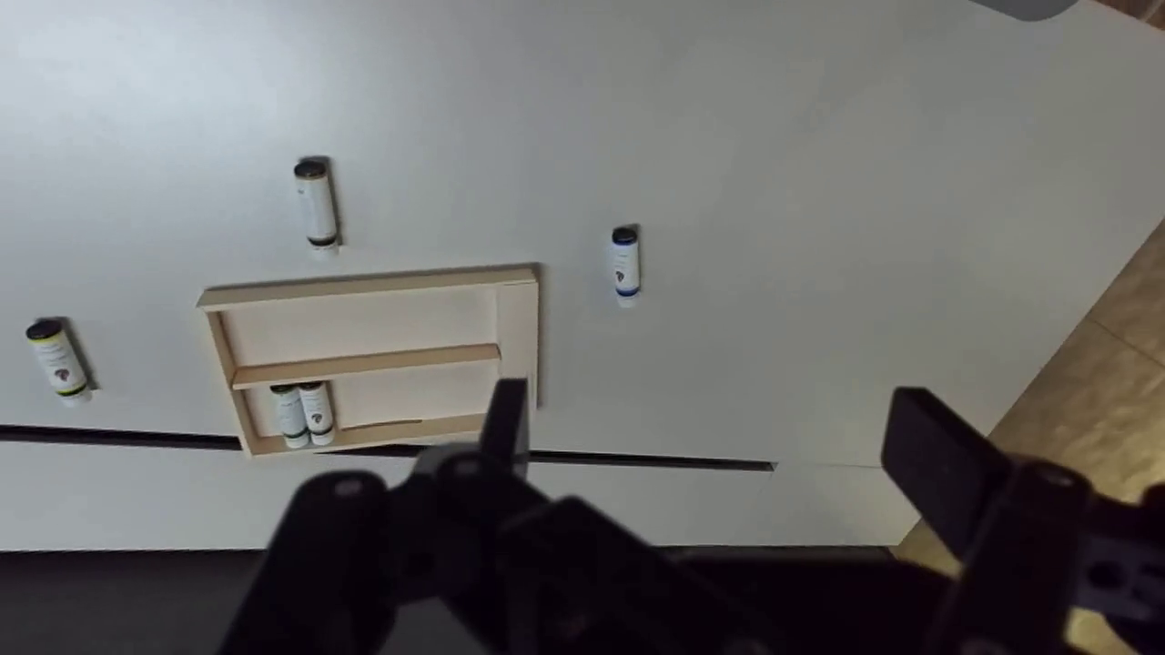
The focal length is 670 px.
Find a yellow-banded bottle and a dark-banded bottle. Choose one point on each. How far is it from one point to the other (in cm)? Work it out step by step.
Yellow-banded bottle: pixel (61, 364), depth ≈ 55.8 cm
Dark-banded bottle: pixel (316, 207), depth ≈ 53.4 cm
Offset in the image plane ≈ 25.6 cm
Depth offset = 55.8 - 53.4 = 2.4 cm
Straight-line distance = √(offset in the image plane² + depth offset²) = √(25.6² + 2.4²) = 25.7 cm
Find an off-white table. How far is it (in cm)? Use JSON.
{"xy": [773, 227], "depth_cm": 68.0}
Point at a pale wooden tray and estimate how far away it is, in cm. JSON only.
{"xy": [359, 326], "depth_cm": 62.5}
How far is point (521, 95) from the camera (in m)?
0.540
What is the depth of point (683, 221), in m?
0.649
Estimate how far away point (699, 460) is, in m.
0.875
